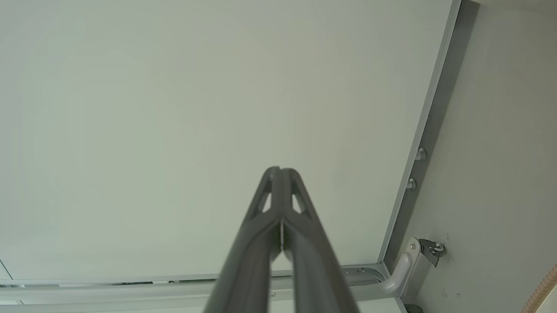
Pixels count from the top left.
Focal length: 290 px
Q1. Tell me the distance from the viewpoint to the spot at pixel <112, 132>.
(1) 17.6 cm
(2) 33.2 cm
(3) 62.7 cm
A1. 3

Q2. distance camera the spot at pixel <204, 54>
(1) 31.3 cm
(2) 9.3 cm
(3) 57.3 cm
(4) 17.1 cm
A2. 3

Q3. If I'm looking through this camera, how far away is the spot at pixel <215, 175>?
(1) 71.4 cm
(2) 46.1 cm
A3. 1

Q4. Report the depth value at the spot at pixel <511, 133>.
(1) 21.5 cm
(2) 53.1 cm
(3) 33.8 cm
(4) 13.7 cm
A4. 2

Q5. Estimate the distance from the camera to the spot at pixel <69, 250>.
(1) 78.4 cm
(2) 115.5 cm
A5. 1

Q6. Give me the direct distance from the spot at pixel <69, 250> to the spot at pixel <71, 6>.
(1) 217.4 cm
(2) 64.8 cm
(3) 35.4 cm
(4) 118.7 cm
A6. 2

